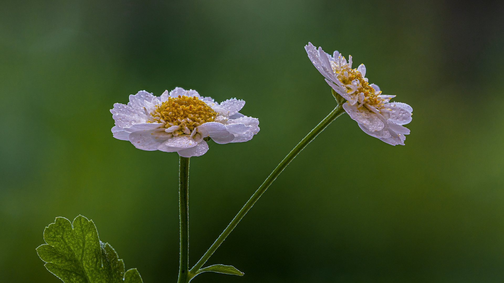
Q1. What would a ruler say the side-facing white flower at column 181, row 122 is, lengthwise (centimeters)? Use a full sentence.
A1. The estimated length of the side-facing white flower at column 181, row 122 is 2.0 centimetres.

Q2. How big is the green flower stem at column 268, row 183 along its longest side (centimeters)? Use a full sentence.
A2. The maximum extent of the green flower stem at column 268, row 183 is roughly 3.3 centimetres.

